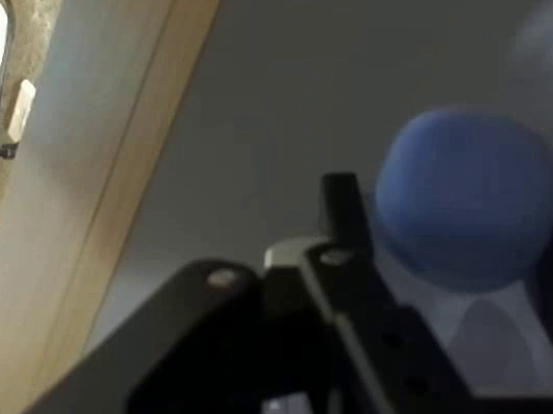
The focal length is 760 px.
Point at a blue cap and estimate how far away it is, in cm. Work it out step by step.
Pixel: (468, 191)
Edge pixels: (382, 168), (551, 231)
Apparent size = sqrt((551 - 382)^2 + (231 - 168)^2) = 180 px
Actual size ≈ 3.6 cm
Depth = focal length * actual size / apparent size = 760 * 3.6 / 180 = 15.2 cm
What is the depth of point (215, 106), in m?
0.22
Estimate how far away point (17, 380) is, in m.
0.28
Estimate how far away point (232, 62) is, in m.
0.21
